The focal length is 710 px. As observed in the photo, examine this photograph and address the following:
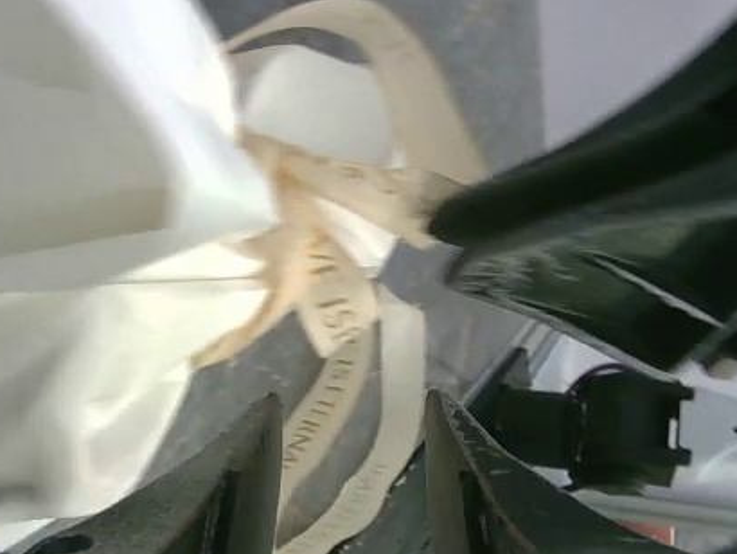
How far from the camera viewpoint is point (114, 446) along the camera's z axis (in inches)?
6.34

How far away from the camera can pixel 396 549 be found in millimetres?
428

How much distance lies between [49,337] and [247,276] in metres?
0.058

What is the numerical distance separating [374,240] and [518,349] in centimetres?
47.6

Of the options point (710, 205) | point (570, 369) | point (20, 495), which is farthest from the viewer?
point (570, 369)

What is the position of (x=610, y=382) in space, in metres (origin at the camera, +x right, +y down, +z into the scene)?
(0.183, 0.080, 0.530)

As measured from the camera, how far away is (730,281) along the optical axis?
0.197m

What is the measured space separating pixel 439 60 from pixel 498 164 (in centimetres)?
15.0

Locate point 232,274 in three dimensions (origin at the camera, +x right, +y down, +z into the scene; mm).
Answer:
(-36, -1, 187)

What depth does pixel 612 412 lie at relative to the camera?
51.6 cm

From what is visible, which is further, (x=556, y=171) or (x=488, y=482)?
(x=556, y=171)

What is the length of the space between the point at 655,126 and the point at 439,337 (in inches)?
12.05

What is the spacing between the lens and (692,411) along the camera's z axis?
1.636 ft

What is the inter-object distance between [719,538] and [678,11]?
1.888 feet

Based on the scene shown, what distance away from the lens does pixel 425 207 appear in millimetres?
203

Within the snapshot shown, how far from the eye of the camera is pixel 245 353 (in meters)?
0.294

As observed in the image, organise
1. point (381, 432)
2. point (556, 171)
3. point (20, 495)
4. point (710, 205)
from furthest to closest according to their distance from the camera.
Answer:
point (381, 432) > point (556, 171) > point (710, 205) > point (20, 495)

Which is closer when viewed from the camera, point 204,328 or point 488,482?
point 488,482

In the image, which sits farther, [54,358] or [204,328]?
[204,328]

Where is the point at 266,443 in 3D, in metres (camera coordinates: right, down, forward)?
(-0.017, 0.027, 0.114)

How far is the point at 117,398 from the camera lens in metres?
0.163

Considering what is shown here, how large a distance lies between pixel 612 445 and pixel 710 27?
446 mm

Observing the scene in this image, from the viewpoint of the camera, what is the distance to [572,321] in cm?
20.0
